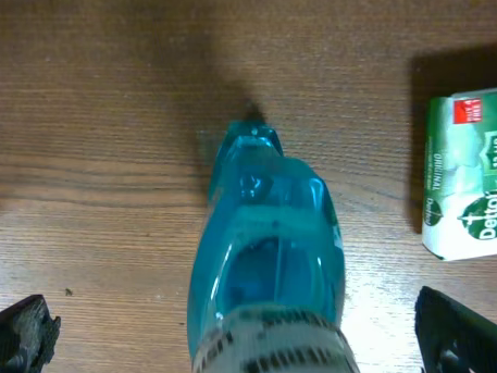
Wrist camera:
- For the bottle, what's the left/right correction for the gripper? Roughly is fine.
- Right 0.01 m.
